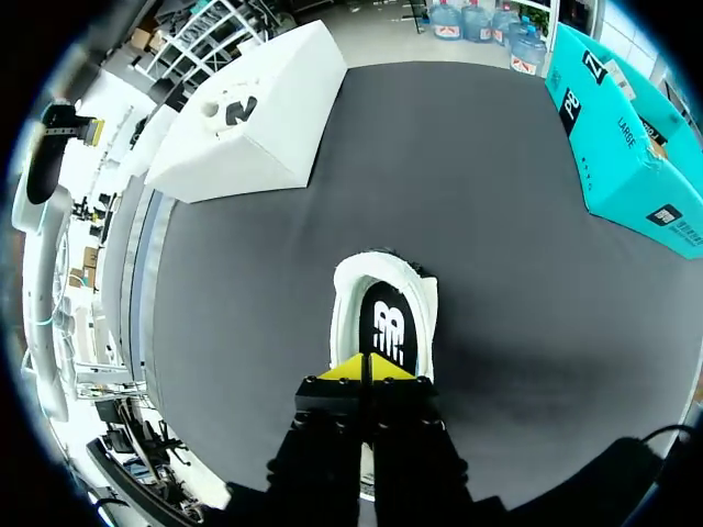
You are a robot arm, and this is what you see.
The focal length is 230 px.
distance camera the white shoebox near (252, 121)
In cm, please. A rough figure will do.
18
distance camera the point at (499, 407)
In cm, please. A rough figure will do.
20
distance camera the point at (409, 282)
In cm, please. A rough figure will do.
15
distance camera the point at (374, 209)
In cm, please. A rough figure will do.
27
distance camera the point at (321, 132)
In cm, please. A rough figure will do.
31
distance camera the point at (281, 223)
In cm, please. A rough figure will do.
31
